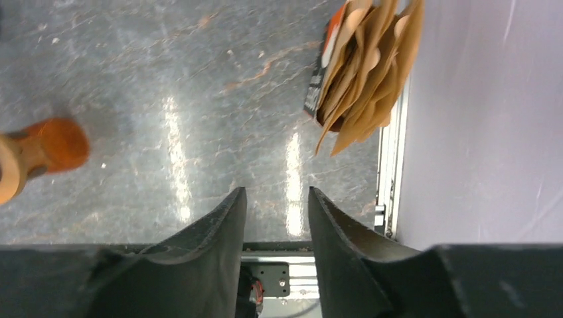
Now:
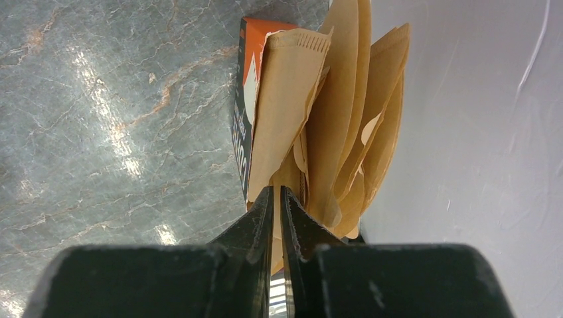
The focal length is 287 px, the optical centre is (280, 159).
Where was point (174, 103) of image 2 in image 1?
[271, 73]
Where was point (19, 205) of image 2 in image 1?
[150, 130]
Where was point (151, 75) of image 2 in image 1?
[261, 52]
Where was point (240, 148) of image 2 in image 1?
[314, 91]
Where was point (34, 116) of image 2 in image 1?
[184, 68]
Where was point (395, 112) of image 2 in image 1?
[417, 30]
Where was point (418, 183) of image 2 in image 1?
[446, 150]
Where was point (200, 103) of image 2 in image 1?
[288, 77]
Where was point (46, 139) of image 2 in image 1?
[185, 84]
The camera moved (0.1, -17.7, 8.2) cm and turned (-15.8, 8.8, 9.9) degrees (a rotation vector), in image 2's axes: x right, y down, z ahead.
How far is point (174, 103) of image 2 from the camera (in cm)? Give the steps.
Same point in image 1: (271, 73)
Lens distortion: small
Without the rotation = (271, 73) rotated by (15.8, -8.8, -9.9) degrees = (197, -19)
Parallax in y = -19 − 103 = -122 px
Pixels from centre = -19 − 159 = -178 px
Depth = (focal length × move down − pixels from centre × move ahead) ÷ parallax = (287 × (-17.7) − (-178) × 8.2) ÷ (-122) = (-5079.9 − (-1459.6)) ÷ (-122) = -3620.3 ÷ (-122) = 29.7 cm
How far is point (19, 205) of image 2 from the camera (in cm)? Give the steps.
Same point in image 1: (150, 130)
Lens distortion: small
Without the rotation = (150, 130) rotated by (15.8, -8.8, -9.9) degrees = (71, 71)
Parallax in y = 71 − 205 = -134 px
Pixels from centre = 71 − 159 = -88 px
Depth = (focal length × move down − pixels from centre × move ahead) ÷ parallax = (287 × (-17.7) − (-88) × 8.2) ÷ (-134) = (-5079.9 − (-721.6)) ÷ (-134) = -4358.3 ÷ (-134) = 32.5 cm
